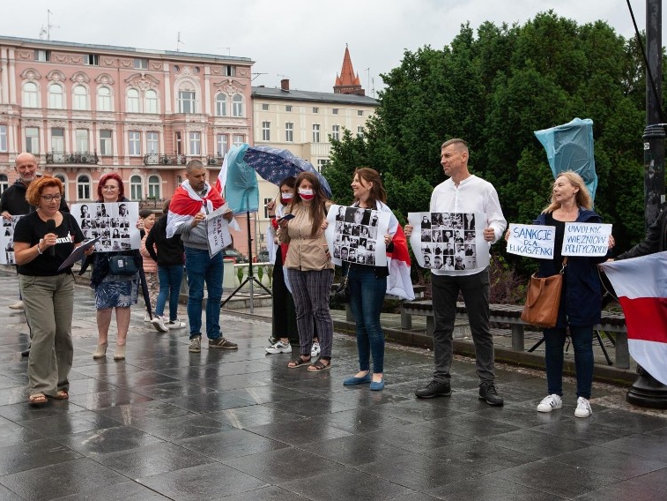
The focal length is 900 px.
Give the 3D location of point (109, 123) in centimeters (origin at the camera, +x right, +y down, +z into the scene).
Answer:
(-1900, -1081, 7667)

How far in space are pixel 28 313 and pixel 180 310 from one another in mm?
7762

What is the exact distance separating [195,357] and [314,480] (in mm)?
4936

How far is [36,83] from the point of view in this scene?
72.9m

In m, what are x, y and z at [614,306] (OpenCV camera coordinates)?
(5.84, 1.16, 18.75)

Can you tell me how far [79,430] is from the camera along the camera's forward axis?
266 inches

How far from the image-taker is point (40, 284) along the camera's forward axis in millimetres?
7823

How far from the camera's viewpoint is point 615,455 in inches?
238

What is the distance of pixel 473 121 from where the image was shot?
2271 cm

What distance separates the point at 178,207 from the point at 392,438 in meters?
4.84

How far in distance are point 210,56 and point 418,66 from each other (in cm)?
5423

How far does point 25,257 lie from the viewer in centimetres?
767

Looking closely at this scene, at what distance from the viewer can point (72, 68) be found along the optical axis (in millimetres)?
74365

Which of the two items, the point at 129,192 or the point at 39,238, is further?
the point at 129,192

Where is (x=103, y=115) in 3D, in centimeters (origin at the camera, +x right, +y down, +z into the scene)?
(-1936, -1139, 7605)

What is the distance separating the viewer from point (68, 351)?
27.0ft

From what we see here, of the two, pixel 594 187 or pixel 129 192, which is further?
pixel 129 192

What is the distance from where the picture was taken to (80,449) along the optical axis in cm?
623

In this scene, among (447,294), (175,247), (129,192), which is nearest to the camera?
(447,294)

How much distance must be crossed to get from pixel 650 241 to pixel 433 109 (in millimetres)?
16255

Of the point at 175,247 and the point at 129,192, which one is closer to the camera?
the point at 175,247

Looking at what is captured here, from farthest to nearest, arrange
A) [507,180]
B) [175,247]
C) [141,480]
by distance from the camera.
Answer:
[507,180] > [175,247] > [141,480]

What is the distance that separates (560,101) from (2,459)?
1766 centimetres
